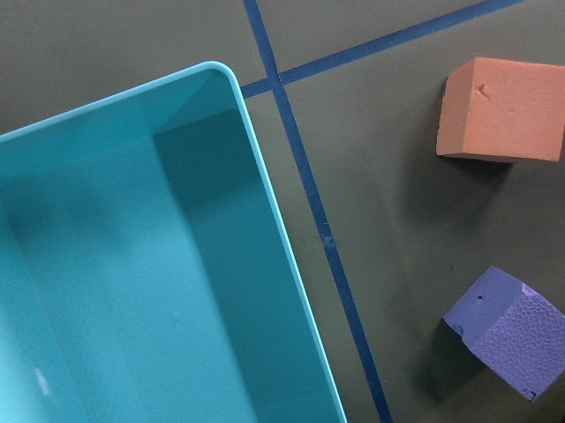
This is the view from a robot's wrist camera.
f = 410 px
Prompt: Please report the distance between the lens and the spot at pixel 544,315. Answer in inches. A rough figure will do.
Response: 11 inches

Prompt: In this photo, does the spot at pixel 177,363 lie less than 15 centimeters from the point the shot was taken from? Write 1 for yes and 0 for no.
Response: 0

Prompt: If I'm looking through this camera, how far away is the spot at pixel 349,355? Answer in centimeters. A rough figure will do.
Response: 35 centimeters

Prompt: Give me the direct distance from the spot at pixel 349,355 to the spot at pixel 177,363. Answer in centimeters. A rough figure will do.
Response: 15 centimeters

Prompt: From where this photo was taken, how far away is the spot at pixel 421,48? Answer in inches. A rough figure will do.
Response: 13 inches

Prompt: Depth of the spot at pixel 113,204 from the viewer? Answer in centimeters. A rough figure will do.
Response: 34 centimeters

